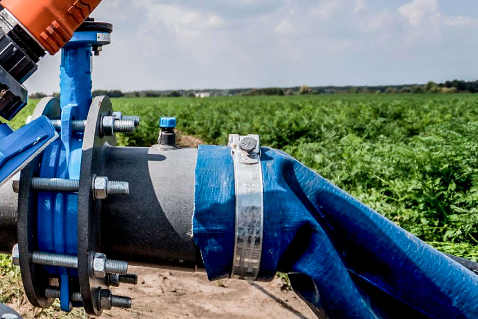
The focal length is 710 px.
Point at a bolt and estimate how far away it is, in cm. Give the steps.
Pixel: (55, 184)
Edges: (32, 183), (79, 186)
Span in pixels = sqrt((79 - 32)**2 + (186 - 183)**2) = 47 px
Actual span ~ 5.3 cm
Distance = focal length * actual span / span in pixels = 710 * 5.3 / 47 = 80.1 cm
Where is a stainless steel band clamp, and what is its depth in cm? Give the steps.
Pixel: (247, 206)
Edges: (247, 135), (247, 280)
Span in pixels = 280 - 135 = 145 px
Actual span ~ 15.8 cm
Distance = focal length * actual span / span in pixels = 710 * 15.8 / 145 = 77.4 cm
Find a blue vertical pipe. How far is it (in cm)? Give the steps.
Pixel: (77, 76)
Edges: (78, 32), (78, 116)
Span in pixels = 116 - 32 = 84 px
Actual span ~ 10.8 cm
Distance = focal length * actual span / span in pixels = 710 * 10.8 / 84 = 91.3 cm
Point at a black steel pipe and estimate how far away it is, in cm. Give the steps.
Pixel: (152, 207)
Edges: (149, 148), (154, 266)
Span in pixels = sqrt((154 - 149)**2 + (266 - 148)**2) = 118 px
Actual span ~ 13.7 cm
Distance = focal length * actual span / span in pixels = 710 * 13.7 / 118 = 82.4 cm
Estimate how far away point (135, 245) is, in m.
0.826
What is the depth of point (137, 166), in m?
0.840
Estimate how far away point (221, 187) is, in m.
0.780
